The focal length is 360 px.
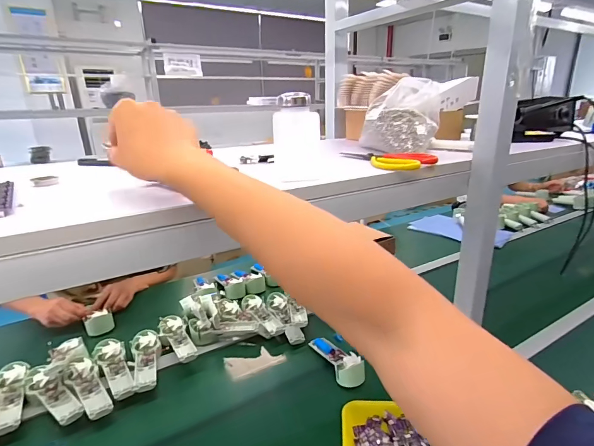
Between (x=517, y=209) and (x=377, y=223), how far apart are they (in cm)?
72.5

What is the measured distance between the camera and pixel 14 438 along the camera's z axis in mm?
689

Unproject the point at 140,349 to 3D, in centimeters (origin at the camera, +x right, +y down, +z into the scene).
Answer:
(-36.2, 29.4, 86.5)

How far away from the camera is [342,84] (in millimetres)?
823

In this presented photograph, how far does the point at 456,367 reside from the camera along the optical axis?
21.3 centimetres

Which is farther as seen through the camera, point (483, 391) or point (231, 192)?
point (231, 192)

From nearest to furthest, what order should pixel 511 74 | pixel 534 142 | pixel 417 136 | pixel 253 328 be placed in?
pixel 511 74 → pixel 417 136 → pixel 534 142 → pixel 253 328

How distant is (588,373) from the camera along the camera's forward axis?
73.7 cm

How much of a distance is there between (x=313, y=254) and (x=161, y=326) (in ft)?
2.536

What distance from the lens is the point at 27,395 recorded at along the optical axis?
75.6 centimetres

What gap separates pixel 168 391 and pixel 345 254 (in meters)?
0.709

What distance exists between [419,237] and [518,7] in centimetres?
121.9

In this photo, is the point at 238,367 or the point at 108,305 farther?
the point at 108,305

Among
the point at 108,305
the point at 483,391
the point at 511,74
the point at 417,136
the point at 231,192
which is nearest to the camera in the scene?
the point at 483,391

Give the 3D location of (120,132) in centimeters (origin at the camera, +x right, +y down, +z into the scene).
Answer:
(-17.8, -9.2, 37.7)

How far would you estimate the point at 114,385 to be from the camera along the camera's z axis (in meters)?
0.770

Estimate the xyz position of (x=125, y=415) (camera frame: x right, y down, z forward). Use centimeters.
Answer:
(-34.6, 39.2, 75.4)

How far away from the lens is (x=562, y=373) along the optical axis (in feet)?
2.622

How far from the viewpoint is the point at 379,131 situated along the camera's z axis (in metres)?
0.621

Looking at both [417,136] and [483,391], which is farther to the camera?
[417,136]

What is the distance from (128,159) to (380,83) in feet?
1.826

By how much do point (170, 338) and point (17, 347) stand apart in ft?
1.438

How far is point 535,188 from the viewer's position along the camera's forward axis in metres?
1.954
